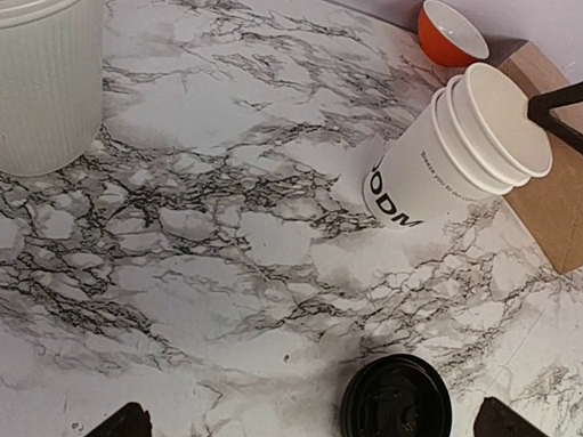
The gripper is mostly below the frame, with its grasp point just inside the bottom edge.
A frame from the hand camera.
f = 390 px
Prompt: Give me the fingertip distance to the brown bag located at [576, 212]. Report lengths in meters. Answer in JSON.
Response: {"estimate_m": 0.427}

Prompt: Relative to the hand, does the black lid fall on the left or right? Answer in JSON.
Response: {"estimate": "right"}

Prompt: Measured only along the gripper's pointing direction, how far away from the fingertips is the black lid? Report lengths in meters. Answer in JSON.
Response: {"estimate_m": 0.109}

